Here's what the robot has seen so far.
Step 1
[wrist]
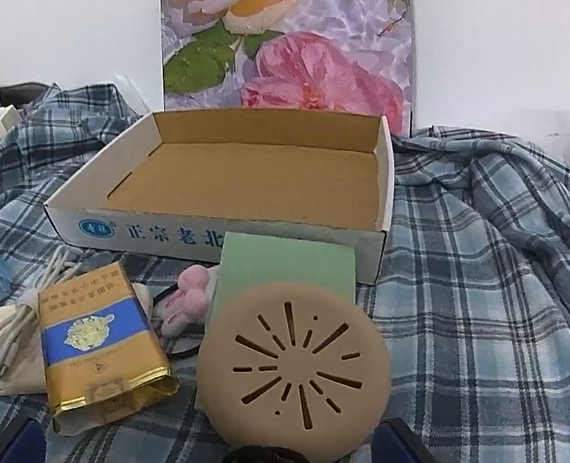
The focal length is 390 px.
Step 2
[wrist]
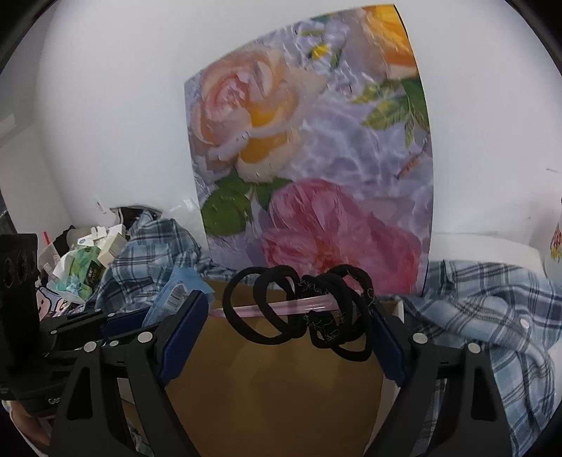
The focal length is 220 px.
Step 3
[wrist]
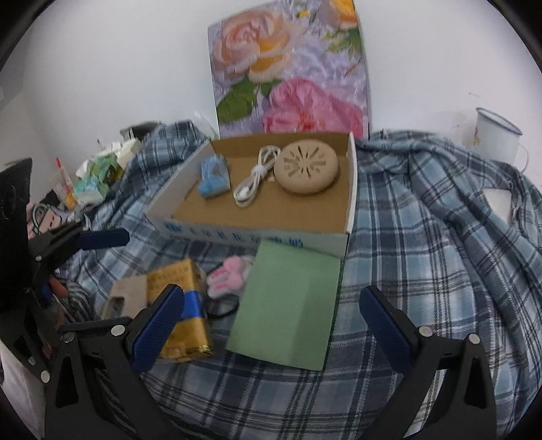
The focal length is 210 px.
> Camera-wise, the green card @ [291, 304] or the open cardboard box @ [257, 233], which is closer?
The green card
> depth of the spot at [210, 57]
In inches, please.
12.4 in
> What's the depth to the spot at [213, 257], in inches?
8.5 in
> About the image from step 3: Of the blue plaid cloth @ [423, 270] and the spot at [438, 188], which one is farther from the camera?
The spot at [438, 188]
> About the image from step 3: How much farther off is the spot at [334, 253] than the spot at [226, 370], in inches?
1.6 in
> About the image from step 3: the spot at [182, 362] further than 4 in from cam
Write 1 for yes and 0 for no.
1
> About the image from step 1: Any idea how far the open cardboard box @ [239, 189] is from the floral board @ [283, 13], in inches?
8.8 in
